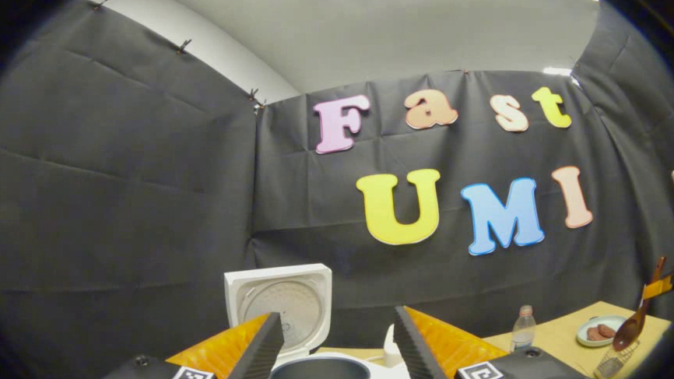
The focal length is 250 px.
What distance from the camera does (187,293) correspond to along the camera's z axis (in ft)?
2.432

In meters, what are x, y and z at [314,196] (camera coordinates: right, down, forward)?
(-0.100, 0.036, 1.118)

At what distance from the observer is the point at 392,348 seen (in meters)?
0.500

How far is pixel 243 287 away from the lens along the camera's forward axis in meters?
0.429

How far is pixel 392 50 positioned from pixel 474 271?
8.600ft

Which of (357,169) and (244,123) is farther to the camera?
(244,123)

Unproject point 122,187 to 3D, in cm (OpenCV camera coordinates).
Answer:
(-70.8, -2.1, 59.6)

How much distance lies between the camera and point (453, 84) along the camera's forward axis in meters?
1.095

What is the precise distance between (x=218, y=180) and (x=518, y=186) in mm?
1333

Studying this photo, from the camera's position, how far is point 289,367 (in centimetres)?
43.6

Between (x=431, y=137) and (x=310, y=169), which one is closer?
(x=431, y=137)

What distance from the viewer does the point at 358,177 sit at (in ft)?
3.559

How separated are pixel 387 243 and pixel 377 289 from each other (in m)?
0.213

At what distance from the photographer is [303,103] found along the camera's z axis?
1.367 m

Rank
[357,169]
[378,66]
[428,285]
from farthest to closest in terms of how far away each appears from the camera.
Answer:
1. [378,66]
2. [357,169]
3. [428,285]

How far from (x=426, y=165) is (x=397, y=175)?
0.442 feet

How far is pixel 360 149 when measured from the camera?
1131mm
